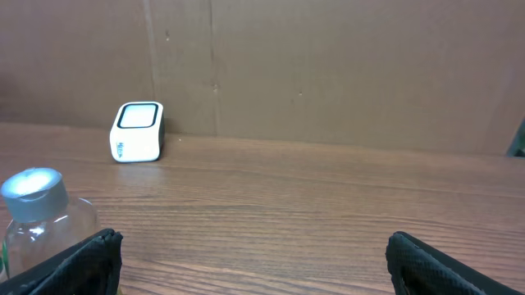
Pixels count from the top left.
**In this wrist-cam shot, is the bottle at [55, 220] on the left or the right side of the fingers?**
left

**Need depth of the bottle at [55, 220] from the camera.**
0.179 m

